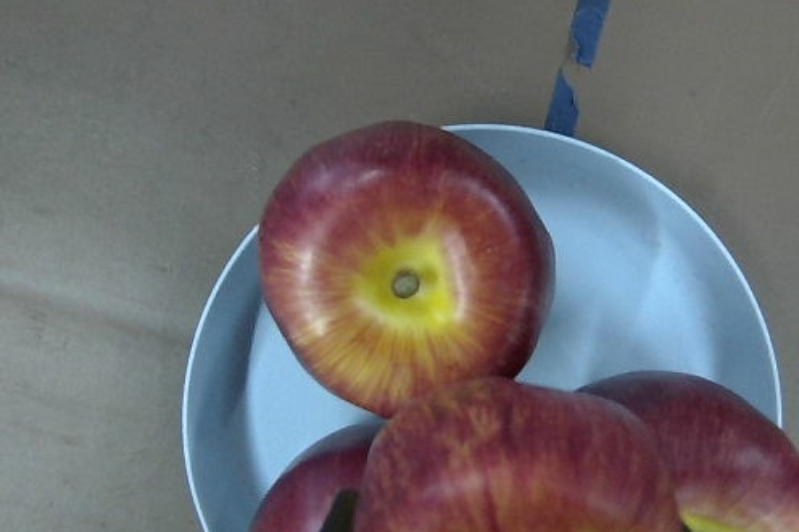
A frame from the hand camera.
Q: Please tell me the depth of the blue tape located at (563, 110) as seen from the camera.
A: 24.2 cm
